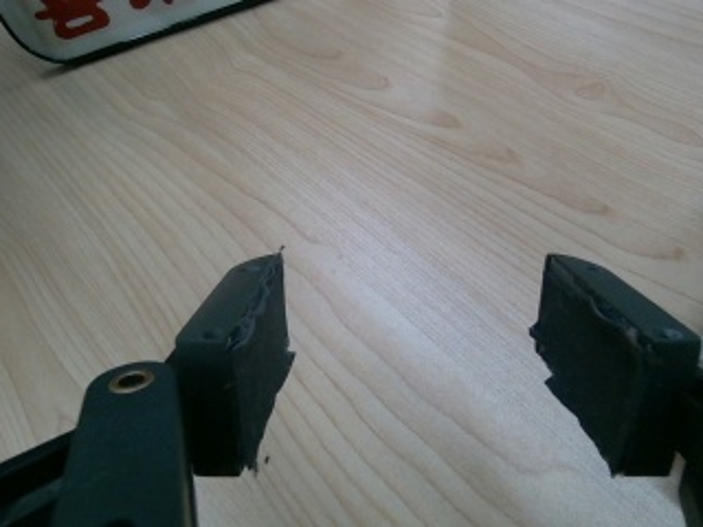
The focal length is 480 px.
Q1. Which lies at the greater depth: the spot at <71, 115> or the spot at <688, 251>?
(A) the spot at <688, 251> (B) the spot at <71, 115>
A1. (B)

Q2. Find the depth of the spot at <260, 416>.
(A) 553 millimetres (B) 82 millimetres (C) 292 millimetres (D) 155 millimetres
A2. (B)

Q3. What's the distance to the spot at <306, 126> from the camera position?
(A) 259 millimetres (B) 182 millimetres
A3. (A)

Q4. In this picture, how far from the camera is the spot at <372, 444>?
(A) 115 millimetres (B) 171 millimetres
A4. (B)

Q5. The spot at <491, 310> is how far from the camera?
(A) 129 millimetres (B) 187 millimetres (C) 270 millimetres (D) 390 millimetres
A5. (B)

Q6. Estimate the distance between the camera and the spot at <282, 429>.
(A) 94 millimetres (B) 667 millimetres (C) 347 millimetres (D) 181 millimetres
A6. (D)

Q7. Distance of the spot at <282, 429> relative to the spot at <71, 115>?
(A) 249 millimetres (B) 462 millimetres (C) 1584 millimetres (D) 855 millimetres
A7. (A)

